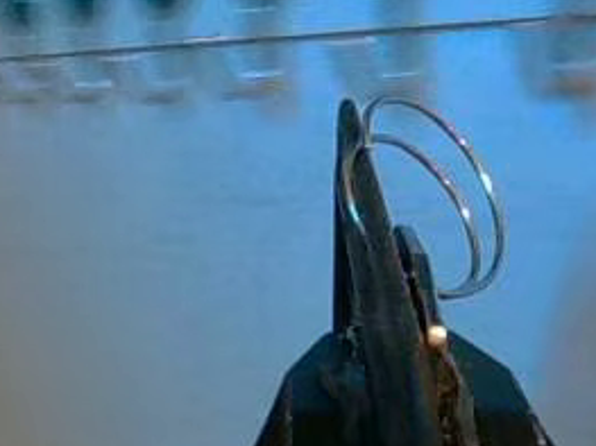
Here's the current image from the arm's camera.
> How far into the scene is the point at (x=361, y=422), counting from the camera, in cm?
8.0 centimeters.
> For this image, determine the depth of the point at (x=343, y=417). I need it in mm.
82 millimeters.
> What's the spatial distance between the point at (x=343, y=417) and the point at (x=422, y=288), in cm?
1.5 centimeters.
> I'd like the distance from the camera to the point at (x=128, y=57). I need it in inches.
10.9 inches.
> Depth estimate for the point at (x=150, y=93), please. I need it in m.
0.273 meters.
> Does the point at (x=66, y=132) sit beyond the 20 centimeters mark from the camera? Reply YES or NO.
YES.
